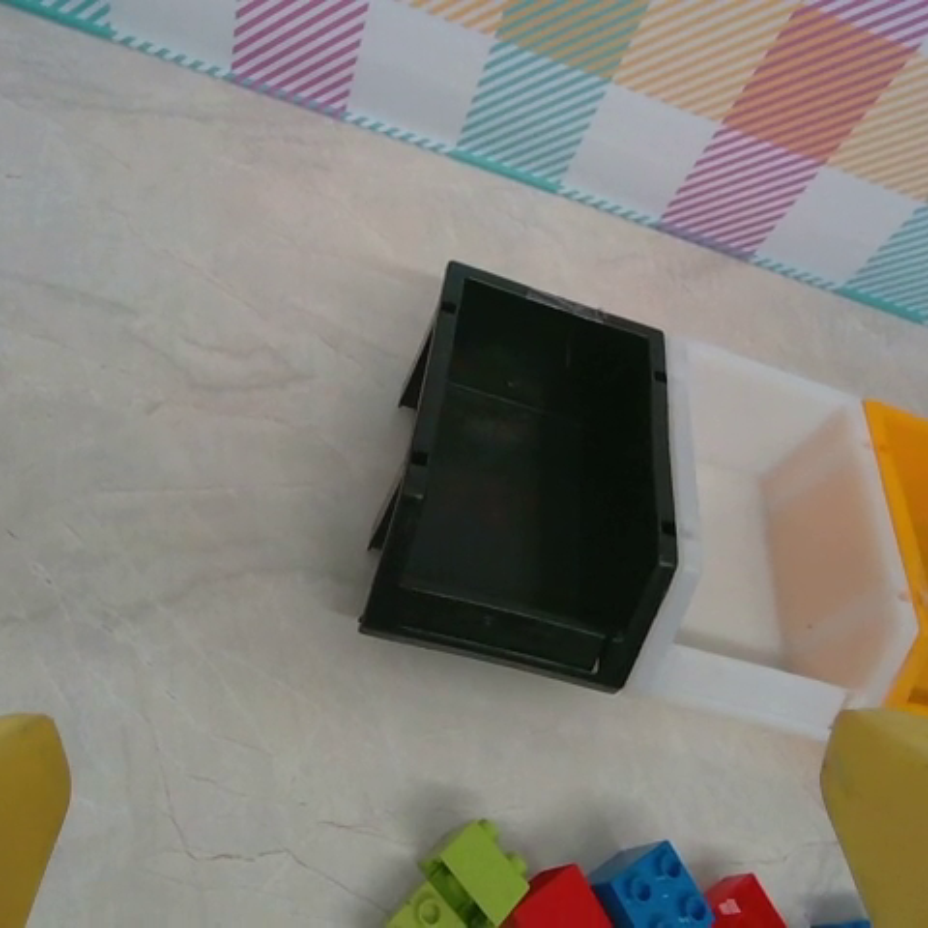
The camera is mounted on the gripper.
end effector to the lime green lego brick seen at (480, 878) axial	4.5 in
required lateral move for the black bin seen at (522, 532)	Right
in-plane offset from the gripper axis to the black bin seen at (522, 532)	Right: 1.7 in, down: 5.2 in
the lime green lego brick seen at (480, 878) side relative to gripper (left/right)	Right
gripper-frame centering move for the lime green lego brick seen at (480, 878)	Right: 0.6 in, down: 7.2 in
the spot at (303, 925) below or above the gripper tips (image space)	Below
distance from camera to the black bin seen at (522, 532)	15.6 in
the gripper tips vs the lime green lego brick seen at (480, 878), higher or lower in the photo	Higher
